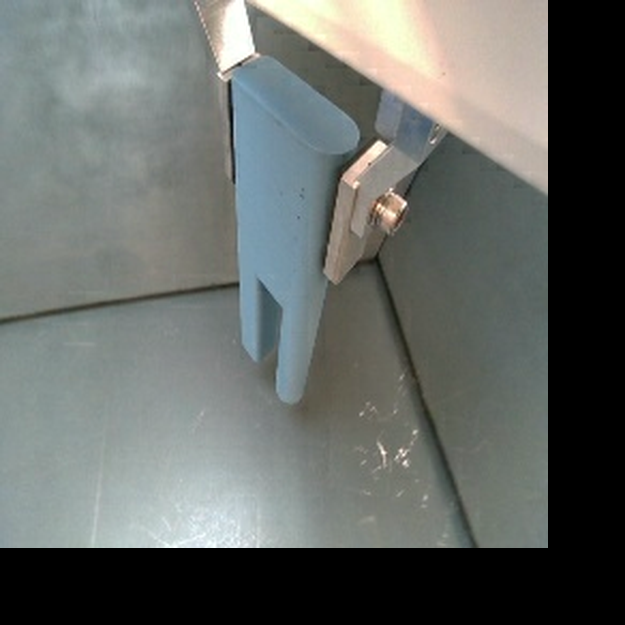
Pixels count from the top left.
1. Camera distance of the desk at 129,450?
25.3 cm
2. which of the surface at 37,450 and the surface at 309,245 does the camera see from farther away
The surface at 37,450
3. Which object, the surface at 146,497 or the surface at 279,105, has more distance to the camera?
The surface at 146,497
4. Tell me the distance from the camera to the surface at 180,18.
27.9 cm
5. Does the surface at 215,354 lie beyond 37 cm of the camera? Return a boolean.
False
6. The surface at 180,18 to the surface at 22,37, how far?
12.9 cm
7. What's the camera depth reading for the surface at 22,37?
27.2 cm
